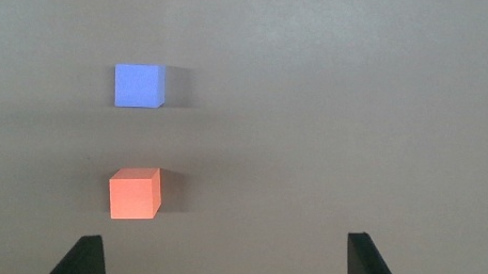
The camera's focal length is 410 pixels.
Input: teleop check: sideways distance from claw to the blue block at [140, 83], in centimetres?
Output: left 14.4
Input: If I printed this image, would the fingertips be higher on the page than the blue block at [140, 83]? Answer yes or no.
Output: no
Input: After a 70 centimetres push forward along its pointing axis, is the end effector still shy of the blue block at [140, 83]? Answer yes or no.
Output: no
